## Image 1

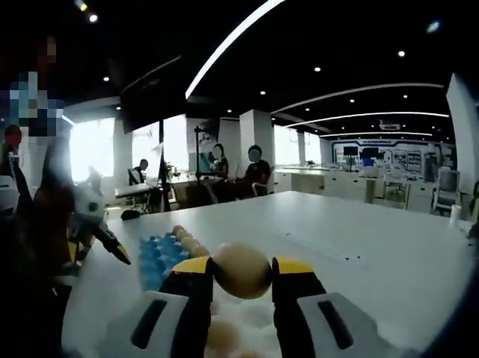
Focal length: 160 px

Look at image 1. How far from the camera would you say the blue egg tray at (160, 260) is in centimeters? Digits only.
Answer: 25.6
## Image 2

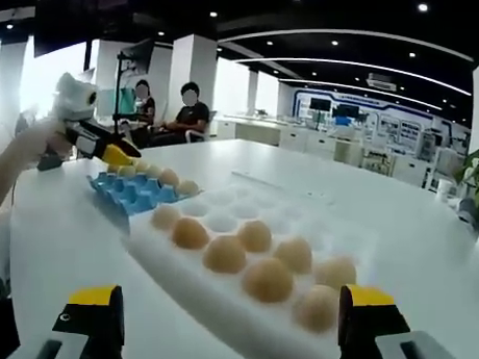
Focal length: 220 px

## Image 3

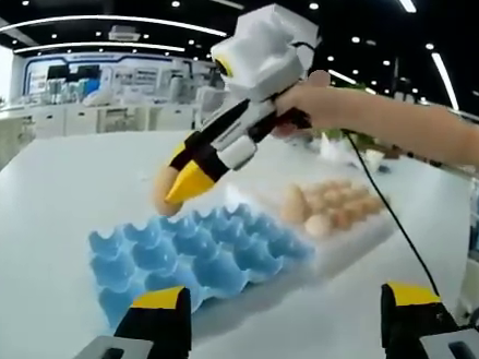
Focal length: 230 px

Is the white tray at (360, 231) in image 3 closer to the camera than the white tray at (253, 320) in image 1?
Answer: no
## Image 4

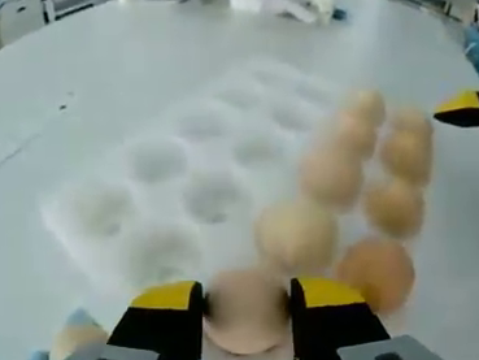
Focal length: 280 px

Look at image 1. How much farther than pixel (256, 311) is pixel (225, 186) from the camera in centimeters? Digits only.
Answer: 220.7
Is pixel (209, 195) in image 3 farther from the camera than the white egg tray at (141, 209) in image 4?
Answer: yes
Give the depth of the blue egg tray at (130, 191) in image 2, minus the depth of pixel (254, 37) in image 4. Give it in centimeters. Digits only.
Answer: -9.9
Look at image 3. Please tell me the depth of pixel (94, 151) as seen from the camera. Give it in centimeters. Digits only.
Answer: 63.3
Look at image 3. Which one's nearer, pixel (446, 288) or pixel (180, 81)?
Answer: pixel (446, 288)
